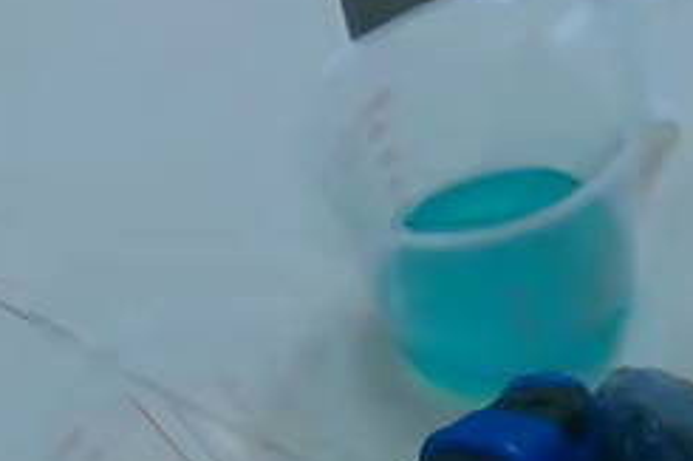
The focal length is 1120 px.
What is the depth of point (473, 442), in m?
0.11
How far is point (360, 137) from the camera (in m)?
0.33
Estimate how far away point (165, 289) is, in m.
0.39
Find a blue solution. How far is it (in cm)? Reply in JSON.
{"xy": [527, 301], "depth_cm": 31.1}
